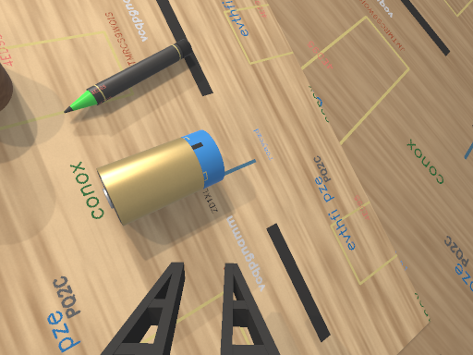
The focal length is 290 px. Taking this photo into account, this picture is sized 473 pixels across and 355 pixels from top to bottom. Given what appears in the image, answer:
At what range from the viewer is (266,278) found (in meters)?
0.187

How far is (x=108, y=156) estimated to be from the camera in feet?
0.563

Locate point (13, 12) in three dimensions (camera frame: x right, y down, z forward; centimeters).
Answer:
(-13.3, -9.8, 17.3)

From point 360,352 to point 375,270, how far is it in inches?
2.24

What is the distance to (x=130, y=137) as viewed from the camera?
17.9 centimetres

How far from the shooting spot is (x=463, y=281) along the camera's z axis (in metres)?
0.246

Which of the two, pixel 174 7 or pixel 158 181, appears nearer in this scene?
pixel 158 181

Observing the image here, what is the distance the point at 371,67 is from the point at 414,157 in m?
0.091

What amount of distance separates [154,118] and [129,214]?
0.231ft

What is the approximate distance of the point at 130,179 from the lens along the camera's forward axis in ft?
0.463

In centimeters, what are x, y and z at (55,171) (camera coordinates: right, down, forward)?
(-10.0, -0.3, 16.0)

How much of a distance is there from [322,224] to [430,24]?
10.77 inches

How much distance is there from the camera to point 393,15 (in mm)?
300

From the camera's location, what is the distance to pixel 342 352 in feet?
0.633

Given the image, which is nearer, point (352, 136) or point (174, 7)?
point (174, 7)

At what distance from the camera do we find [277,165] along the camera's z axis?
0.687ft

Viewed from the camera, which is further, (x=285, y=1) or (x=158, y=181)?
(x=285, y=1)
